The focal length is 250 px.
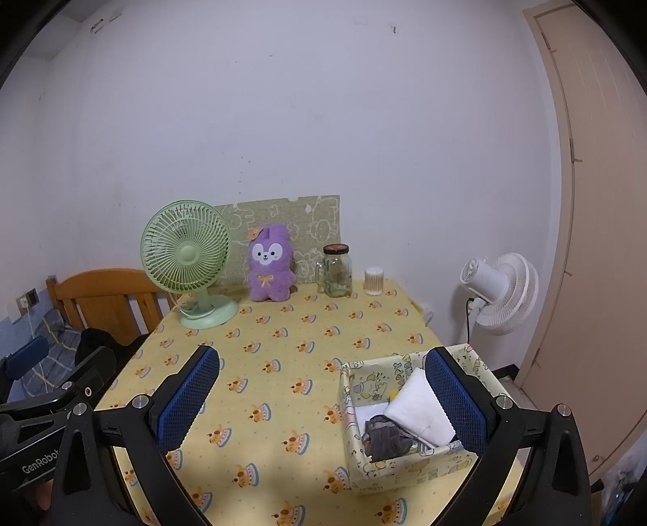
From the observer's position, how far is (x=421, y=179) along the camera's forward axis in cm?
71.2

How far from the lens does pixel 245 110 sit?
1.987 ft

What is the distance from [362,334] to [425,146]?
0.614 meters

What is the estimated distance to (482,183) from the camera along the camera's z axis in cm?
71.8

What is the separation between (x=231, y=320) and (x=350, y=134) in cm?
63.0

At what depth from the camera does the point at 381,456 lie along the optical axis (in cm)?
22.0

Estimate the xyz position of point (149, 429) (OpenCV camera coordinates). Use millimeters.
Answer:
(-53, 47, 52)

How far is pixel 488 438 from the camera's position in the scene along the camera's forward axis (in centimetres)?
5.3

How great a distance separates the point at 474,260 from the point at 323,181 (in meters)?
0.533

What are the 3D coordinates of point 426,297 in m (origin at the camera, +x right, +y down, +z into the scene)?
(0.388, 0.075, 0.865)

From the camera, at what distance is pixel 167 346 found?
1.651 feet

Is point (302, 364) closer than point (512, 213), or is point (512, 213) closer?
point (302, 364)

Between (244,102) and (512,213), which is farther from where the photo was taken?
(512,213)

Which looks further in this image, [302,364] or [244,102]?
[244,102]

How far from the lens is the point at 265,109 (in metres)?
0.611

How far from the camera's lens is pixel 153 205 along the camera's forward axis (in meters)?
0.680

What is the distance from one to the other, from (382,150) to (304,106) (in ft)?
0.900
